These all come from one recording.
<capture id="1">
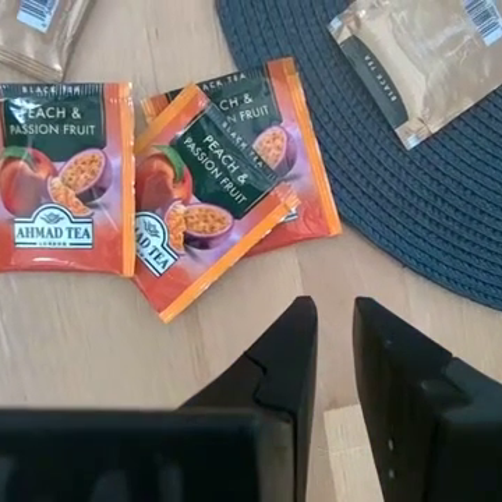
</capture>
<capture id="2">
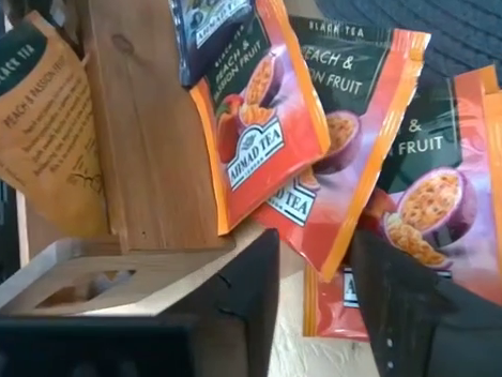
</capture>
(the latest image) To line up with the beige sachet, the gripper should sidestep left.
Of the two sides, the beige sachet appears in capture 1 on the right.
